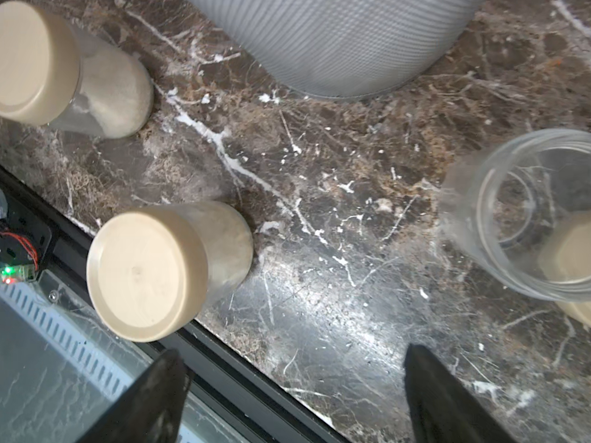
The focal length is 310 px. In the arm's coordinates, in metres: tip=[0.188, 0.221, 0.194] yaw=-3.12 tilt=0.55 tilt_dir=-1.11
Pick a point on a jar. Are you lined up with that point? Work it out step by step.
Jar: pixel (50, 75)
Where the gripper would land: (348, 255)
Gap right in the image ≈ -0.201 m
Gap up in the image ≈ 0.129 m
Image right, in the arm's axes = (cos(yaw), sin(yaw)) = (cos(-3.12), sin(-3.12)) = (-1.000, -0.022)
Image up, in the arm's axes = (-sin(yaw), cos(yaw)) = (0.022, -1.000)
Move = gap right · image right + gap up · image up = -0.201 · (-1.000, -0.022) + 0.129 · (0.022, -1.000) = (0.204, -0.125) m
Goal = tip + move = (0.188, 0.221) + (0.204, -0.125) = (0.392, 0.096) m
Length of the move = √(0.204² + (-0.125)²) = 0.239 m
Lined up (within 0.02 m)? 0.239 ≥ 0.02, so no
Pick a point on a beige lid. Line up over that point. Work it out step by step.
Beige lid: pixel (26, 55)
Where the gripper would land: (348, 255)
Gap right in the image ≈ -0.220 m
Gap up in the image ≈ 0.144 m
Image right, in the arm's axes = (cos(yaw), sin(yaw)) = (cos(-3.12), sin(-3.12)) = (-1.000, -0.022)
Image up, in the arm's axes = (-sin(yaw), cos(yaw)) = (0.022, -1.000)
Move = gap right · image right + gap up · image up = -0.220 · (-1.000, -0.022) + 0.144 · (0.022, -1.000) = (0.223, -0.139) m
Goal = tip + move = (0.188, 0.221) + (0.223, -0.139) = (0.411, 0.082) m
Length of the move = √(0.223² + (-0.139)²) = 0.263 m
Lined up before the move (within 0.02 m)? 0.263 ≥ 0.02, so no
